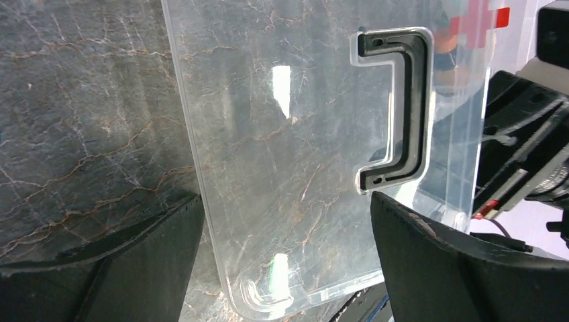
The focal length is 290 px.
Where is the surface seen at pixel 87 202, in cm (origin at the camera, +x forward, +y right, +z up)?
(11.3, -7.9, -1.6)

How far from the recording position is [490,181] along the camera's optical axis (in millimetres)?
208

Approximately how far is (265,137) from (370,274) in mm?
264

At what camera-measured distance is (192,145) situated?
14.5cm

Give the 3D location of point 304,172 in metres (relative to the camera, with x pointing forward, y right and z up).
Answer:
(0.221, 0.011, -0.008)

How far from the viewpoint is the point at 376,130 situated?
0.307m

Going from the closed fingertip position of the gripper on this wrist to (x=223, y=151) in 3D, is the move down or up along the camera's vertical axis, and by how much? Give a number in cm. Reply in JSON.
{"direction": "up", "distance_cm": 2.4}

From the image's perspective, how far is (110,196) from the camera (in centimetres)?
11.9

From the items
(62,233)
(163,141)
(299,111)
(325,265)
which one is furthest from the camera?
(325,265)

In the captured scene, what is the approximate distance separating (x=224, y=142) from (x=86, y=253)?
93 mm

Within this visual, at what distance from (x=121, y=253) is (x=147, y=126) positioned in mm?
66

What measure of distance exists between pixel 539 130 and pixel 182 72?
0.221 metres

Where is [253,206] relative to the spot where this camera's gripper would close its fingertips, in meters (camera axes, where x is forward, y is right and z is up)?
(0.036, -0.021, -0.010)

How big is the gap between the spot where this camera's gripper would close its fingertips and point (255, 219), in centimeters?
4.8

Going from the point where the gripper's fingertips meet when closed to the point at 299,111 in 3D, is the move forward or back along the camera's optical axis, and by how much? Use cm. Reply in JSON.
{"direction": "forward", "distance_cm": 5.5}

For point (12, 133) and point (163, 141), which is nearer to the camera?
point (12, 133)

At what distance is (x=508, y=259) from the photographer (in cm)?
6.4

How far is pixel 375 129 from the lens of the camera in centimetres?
30.5

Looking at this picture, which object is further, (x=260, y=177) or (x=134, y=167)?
(x=260, y=177)

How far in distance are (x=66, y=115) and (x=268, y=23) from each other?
0.116 metres

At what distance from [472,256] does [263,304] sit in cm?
17.3

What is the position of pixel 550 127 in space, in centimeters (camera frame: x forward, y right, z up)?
(18.8, 17.1, 2.3)

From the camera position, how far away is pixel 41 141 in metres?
0.100

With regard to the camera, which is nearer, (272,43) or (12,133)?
(12,133)

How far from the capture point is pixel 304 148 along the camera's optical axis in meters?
0.216

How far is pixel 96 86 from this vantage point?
109mm

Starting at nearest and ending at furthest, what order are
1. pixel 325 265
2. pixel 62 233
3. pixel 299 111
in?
pixel 62 233 → pixel 299 111 → pixel 325 265
